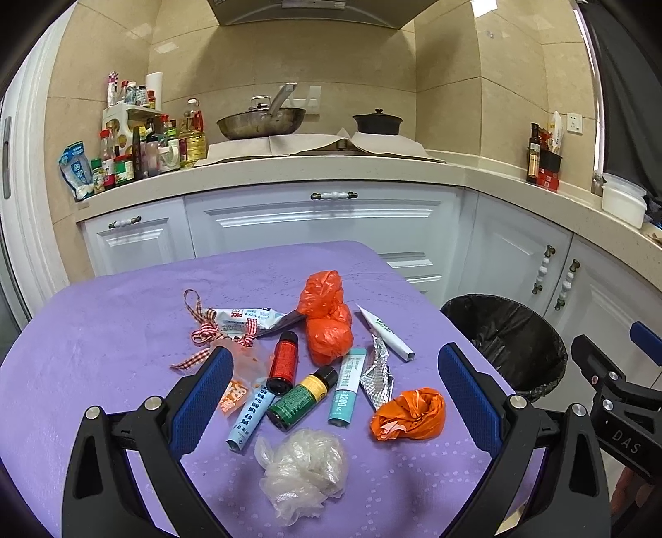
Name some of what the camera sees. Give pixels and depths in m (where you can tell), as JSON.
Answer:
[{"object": "wok", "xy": [261, 122], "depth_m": 0.650}, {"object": "purple tablecloth", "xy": [104, 343]}, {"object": "crumpled orange bag", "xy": [410, 414], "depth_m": 0.164}, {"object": "clear plastic wad", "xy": [304, 470]}, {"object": "blue tube", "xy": [250, 420], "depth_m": 0.169}, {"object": "teal tube", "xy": [348, 387], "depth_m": 0.208}]

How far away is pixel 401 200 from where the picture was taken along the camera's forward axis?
2.200 ft

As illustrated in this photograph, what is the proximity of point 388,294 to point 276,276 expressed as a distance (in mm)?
176

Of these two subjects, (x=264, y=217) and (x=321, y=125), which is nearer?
(x=264, y=217)

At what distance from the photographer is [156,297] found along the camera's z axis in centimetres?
33.5

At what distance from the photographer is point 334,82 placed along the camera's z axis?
921 millimetres

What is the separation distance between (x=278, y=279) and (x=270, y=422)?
0.779ft

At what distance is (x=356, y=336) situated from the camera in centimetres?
27.3

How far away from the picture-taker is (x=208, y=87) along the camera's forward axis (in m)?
0.810

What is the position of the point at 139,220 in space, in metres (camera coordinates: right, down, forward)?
(-0.526, -0.155, 0.519)

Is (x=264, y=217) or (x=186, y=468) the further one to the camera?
(x=264, y=217)

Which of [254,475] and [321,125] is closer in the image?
[254,475]

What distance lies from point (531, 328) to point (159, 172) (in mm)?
1059

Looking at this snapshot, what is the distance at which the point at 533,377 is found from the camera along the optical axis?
0.369m

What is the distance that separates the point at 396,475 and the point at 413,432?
0.121ft

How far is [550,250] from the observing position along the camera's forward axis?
1.300 ft

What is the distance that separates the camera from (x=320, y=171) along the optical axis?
1.905 ft

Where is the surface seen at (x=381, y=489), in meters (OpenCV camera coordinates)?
(0.033, 0.150, 0.131)
